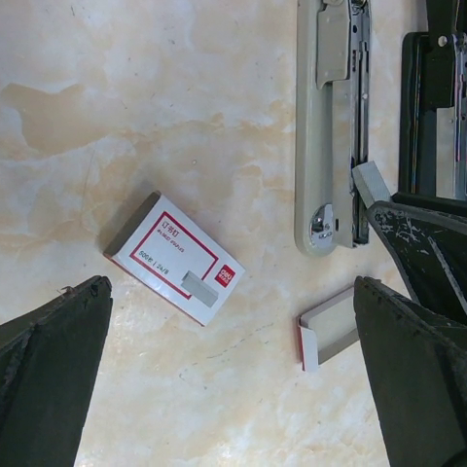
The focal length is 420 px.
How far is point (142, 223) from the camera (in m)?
0.192
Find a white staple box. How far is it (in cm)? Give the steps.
Pixel: (174, 258)
Endpoints: (153, 291), (201, 229)
Apparent size = √((201 - 153)² + (291 - 229)²) = 78 px
Physical size ≈ 3.8 cm
Depth = focal length · physical size / apparent size = 420 · 3.8 / 78 = 20.5 cm
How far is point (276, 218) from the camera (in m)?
0.251
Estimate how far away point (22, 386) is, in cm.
8.6
